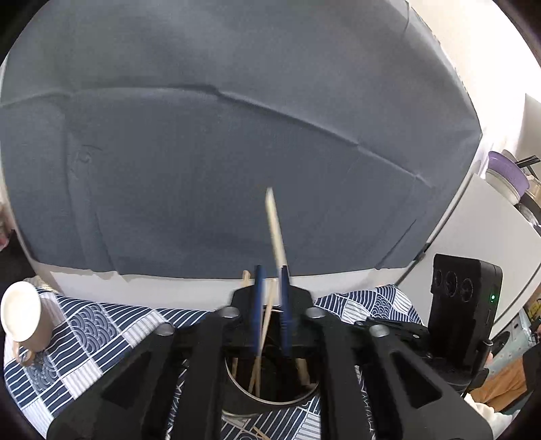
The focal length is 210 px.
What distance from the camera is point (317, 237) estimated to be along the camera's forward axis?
38.8cm

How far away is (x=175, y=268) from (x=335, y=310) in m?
0.338

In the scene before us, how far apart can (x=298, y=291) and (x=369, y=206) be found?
1.138 ft

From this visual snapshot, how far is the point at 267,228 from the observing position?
33.3cm

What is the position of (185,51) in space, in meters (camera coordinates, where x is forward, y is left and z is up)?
(0.147, 0.086, 0.171)

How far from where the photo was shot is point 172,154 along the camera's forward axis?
214 mm

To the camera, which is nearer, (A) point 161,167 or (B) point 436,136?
(A) point 161,167

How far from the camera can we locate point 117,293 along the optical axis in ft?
1.029

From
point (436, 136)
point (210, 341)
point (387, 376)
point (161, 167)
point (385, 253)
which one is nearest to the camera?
point (387, 376)

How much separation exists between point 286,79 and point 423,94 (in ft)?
0.913

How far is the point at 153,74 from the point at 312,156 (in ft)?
0.739

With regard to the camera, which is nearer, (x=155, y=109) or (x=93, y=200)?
(x=155, y=109)

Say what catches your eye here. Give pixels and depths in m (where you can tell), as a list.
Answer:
- grey backdrop (236, 135): 0.225 m
- dark round utensil holder (270, 389)
- pale chopstick (276, 226)
- blue-and-white cloth (101, 334)
- thin chopstick (265, 325)
- beige cup (25, 318)

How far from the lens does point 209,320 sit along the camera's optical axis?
0.072 meters

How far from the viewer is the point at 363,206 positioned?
373mm

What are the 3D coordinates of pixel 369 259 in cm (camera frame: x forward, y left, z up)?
(52.7, -27.7, -10.9)

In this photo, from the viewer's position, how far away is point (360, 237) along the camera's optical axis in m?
0.437

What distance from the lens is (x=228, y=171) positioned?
252 mm
